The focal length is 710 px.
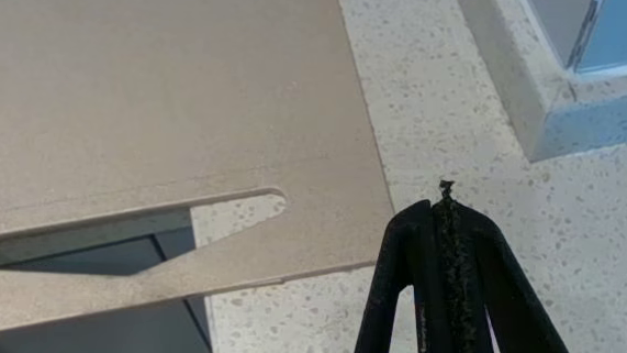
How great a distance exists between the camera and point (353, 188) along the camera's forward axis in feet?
1.178

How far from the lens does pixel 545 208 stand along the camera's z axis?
1.146 feet

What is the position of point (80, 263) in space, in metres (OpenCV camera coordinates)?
(-0.114, 0.044, 0.359)

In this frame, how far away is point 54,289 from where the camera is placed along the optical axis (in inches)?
13.28

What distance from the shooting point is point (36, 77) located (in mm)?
409

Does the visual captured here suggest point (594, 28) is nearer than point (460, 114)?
Yes

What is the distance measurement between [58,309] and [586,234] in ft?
0.832

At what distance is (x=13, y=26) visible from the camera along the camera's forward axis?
430 millimetres

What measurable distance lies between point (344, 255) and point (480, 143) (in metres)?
0.098

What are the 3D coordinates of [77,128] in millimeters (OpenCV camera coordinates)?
(-123, -24, 389)

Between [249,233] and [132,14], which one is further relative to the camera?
[132,14]

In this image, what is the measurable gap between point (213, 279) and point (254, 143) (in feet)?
0.260

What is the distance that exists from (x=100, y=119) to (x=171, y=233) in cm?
7.8

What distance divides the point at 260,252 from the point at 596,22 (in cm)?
18.5

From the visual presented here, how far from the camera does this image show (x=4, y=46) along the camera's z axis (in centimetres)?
42.2

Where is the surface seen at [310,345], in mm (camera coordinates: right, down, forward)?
(-1, 77, 318)

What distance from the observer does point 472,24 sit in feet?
1.332

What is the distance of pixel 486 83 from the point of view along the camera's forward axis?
1.293ft

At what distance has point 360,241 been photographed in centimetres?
34.3
